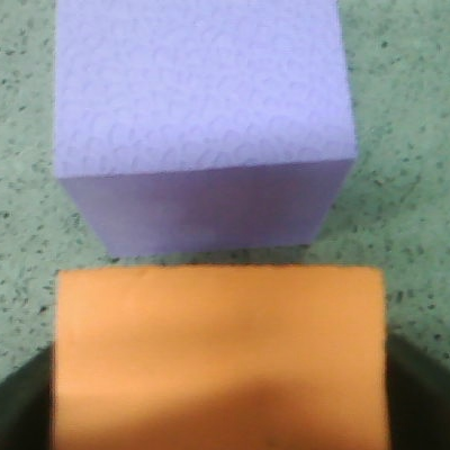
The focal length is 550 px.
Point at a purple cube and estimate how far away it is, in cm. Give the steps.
Position in the image: (206, 132)
Edge pixels: (55, 128), (353, 128)
Apparent span = 353 − 55 = 298 px
True span ≈ 6.0 cm
Distance from the camera = focal length × true span ÷ apparent span = 550 × 6.0 ÷ 298 = 11.1 cm
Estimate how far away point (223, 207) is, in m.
0.130
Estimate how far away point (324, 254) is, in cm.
16.4
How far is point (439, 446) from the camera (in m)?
0.086
